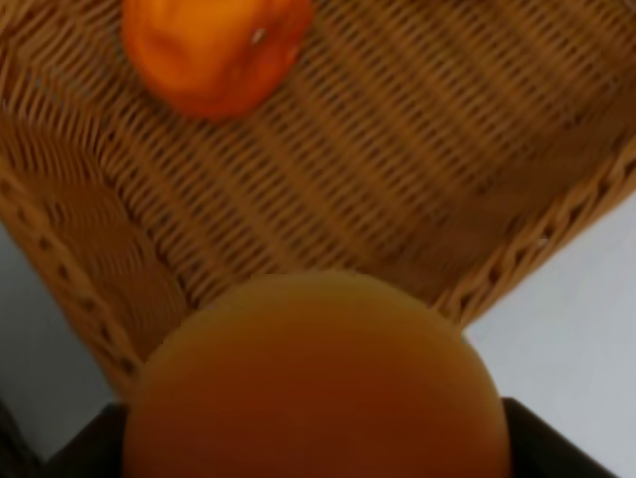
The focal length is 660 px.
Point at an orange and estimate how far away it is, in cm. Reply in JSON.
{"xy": [215, 42], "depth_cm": 23.7}
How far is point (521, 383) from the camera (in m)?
0.267
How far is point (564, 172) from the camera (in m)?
0.238
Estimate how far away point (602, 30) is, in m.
0.285
